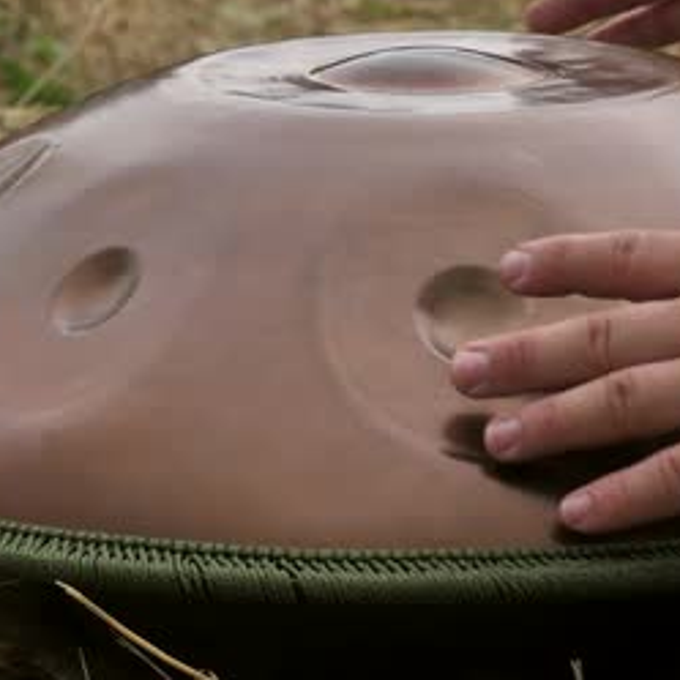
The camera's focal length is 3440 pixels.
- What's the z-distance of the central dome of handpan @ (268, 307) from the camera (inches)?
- The depth is 50.8 inches.
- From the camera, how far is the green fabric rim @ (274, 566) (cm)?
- I'd say 121.7 centimetres.
